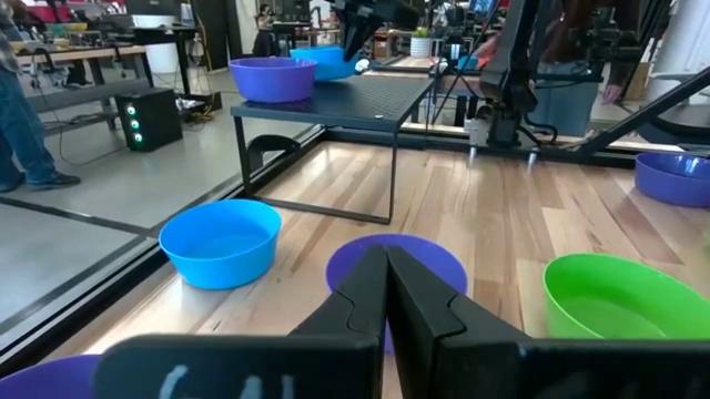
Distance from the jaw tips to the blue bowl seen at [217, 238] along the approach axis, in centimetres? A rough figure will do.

27 cm.

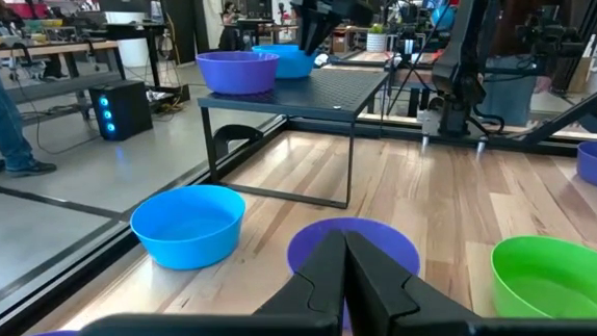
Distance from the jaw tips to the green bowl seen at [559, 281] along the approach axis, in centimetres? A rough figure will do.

17 cm.

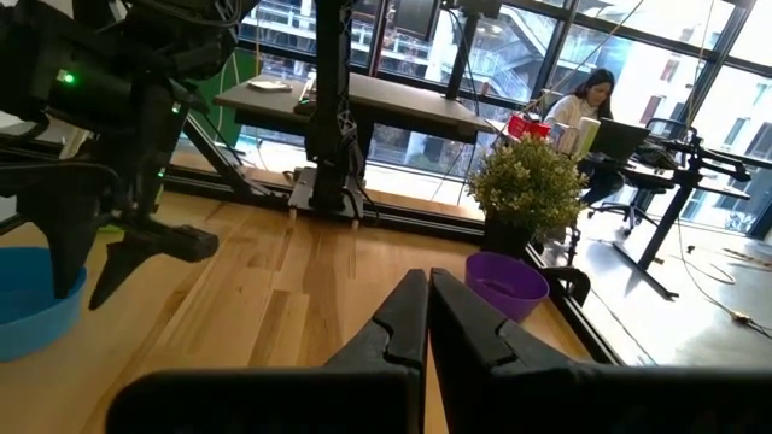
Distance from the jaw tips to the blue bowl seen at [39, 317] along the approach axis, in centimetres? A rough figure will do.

16 cm.

